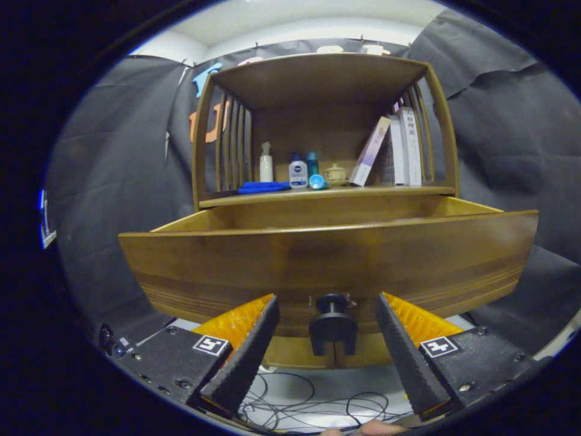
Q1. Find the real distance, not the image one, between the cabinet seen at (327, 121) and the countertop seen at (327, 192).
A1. Close to 18.4in.

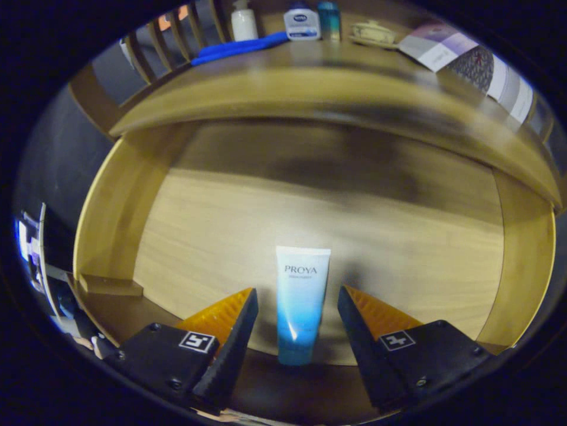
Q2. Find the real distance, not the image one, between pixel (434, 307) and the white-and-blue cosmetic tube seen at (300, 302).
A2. Close to 5.8in.

